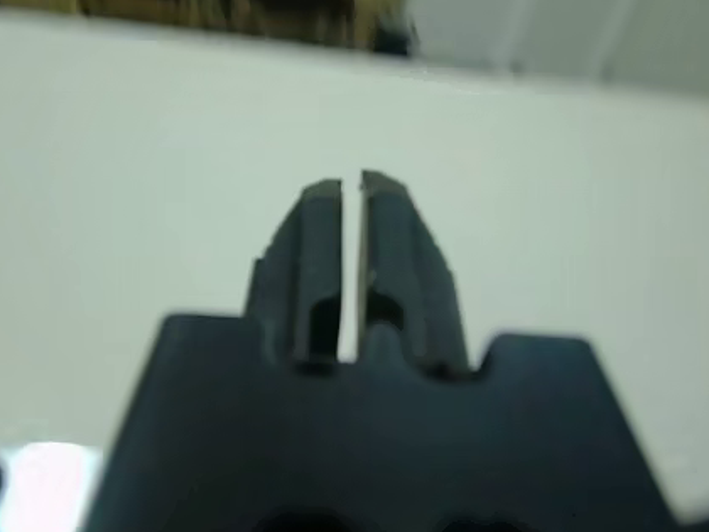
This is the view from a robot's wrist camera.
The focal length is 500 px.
<question>How long would a straight line from the point at x=384, y=24 to the point at x=340, y=7 be, in mm? Tell me briefly.</question>
<answer>~566 mm</answer>
<question>How long would a straight line from the point at x=623, y=61 to the point at x=264, y=210 be, in mm? Tell me briefly.</question>
<answer>~3107 mm</answer>
<question>How long would a straight line from the point at x=324, y=108 to the point at x=654, y=254 be, in mm? Tell me briefly.</question>
<answer>~317 mm</answer>
<question>From where this photo was taken, how far away is the point at x=623, y=61, in mm? Tell me briefly.</question>
<answer>Depth: 2767 mm.</answer>
<question>Compute the depth of the point at x=324, y=108 in camera coordinates. In mm, please. Tell me briefly.</question>
<answer>Around 486 mm.</answer>
<question>How far off is the point at x=497, y=166 from whoever took this picture, in mm? Tell me briefly.</question>
<answer>The point at x=497, y=166 sits about 468 mm away.</answer>
